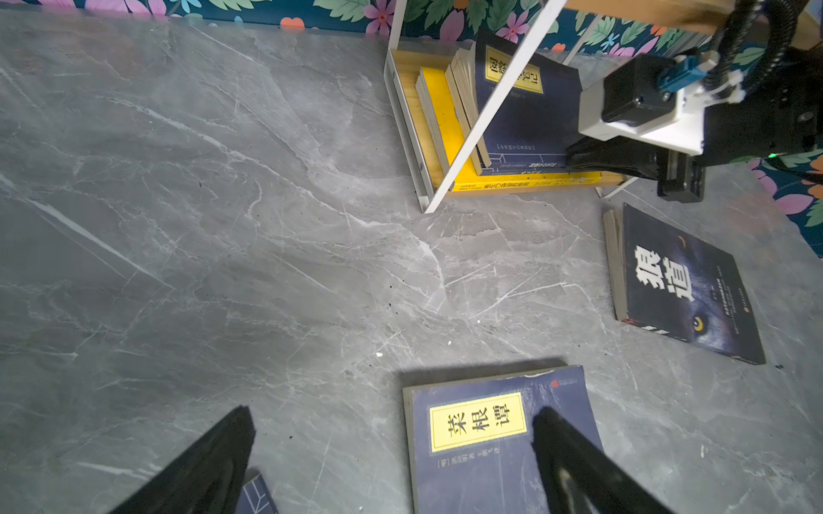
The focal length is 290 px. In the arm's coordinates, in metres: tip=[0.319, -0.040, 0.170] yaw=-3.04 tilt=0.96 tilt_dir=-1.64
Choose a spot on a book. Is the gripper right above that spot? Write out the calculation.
Book: at (678, 291)
Spot straight below the gripper: (352, 418)
Gap right in the image ~ 0.404 m
Gap up in the image ~ 0.129 m
Image right, in the arm's axes = (cos(yaw), sin(yaw)) = (cos(-3.04), sin(-3.04)) = (-0.995, -0.101)
Image up, in the arm's axes = (-sin(yaw), cos(yaw)) = (0.101, -0.995)
Move = gap right * image right + gap up * image up = 0.404 * (-0.995, -0.101) + 0.129 * (0.101, -0.995) = (-0.389, -0.169) m
Target = tip + move = (0.319, -0.040) + (-0.389, -0.169) = (-0.070, -0.209) m
Distance to move = sqrt((-0.389)**2 + (-0.169)**2) = 0.424 m
Lined up (within 0.02 m)? 0.424 >= 0.02, so no
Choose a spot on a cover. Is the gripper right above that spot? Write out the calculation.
Cover: at (530, 132)
Spot straight below the gripper: (352, 418)
Gap right in the image ~ 0.156 m
Gap up in the image ~ 0.239 m
Image right, in the arm's axes = (cos(yaw), sin(yaw)) = (cos(-3.04), sin(-3.04)) = (-0.995, -0.101)
Image up, in the arm's axes = (-sin(yaw), cos(yaw)) = (0.101, -0.995)
Move = gap right * image right + gap up * image up = 0.156 * (-0.995, -0.101) + 0.239 * (0.101, -0.995) = (-0.131, -0.254) m
Target = tip + move = (0.319, -0.040) + (-0.131, -0.254) = (0.188, -0.294) m
Distance to move = sqrt((-0.131)**2 + (-0.254)**2) = 0.286 m
Lined up (within 0.02 m)? 0.286 >= 0.02, so no
